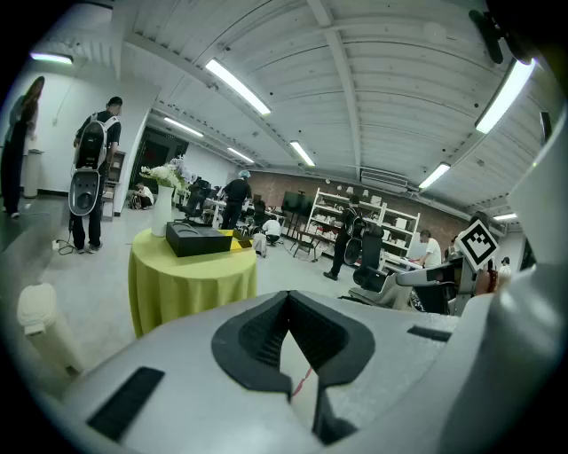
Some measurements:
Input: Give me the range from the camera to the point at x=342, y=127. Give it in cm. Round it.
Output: 220 centimeters
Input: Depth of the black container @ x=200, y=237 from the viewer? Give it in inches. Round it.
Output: 19 inches
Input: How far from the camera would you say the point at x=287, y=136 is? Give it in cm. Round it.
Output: 323 centimeters
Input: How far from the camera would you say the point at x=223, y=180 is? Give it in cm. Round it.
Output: 512 centimeters
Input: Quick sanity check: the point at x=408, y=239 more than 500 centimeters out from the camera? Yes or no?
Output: no
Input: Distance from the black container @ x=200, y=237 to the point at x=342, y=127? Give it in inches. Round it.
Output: 119 inches
